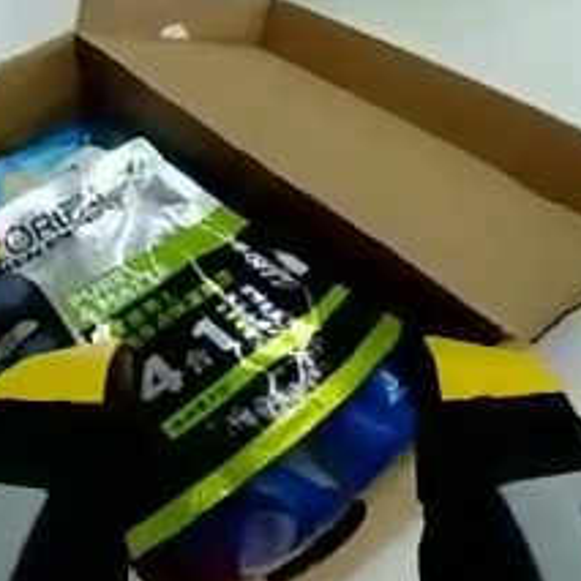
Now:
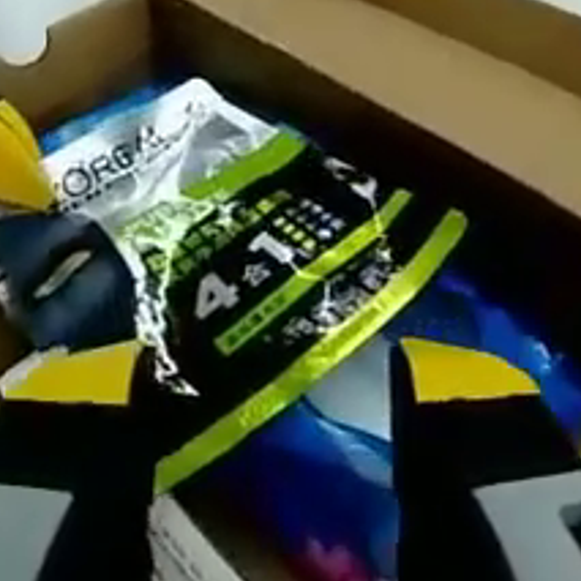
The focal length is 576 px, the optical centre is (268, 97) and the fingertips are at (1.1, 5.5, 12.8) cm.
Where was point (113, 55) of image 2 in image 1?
[44, 98]
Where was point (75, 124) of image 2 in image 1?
[6, 160]
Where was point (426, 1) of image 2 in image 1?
[336, 60]
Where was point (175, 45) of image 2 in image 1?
[100, 91]
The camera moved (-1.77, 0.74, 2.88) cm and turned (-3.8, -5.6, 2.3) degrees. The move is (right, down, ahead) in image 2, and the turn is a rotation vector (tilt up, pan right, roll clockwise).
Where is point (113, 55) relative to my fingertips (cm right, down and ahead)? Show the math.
Match in image 1: (44, 98)
Lens distortion: too large to triangulate
Depth by eye: about 31.0 cm
Right of the camera: about -8.6 cm
Down from the camera: about -2.3 cm
From the fingertips = (right, down, depth) - fingertips = (-8.6, -2.3, 31.0) - (1.1, 5.5, 12.8) = (-9.7, -7.8, 18.2) cm
If I closed now, would that point be between the fingertips? no
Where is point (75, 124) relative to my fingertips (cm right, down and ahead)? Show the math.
Match in image 1: (6, 160)
Lens distortion: too large to triangulate
Depth by eye: about 30.1 cm
Right of the camera: about -10.5 cm
Down from the camera: about 1.5 cm
From the fingertips = (right, down, depth) - fingertips = (-10.5, 1.5, 30.1) - (1.1, 5.5, 12.8) = (-11.6, -4.0, 17.3) cm
If I closed now, would that point be between the fingertips? no
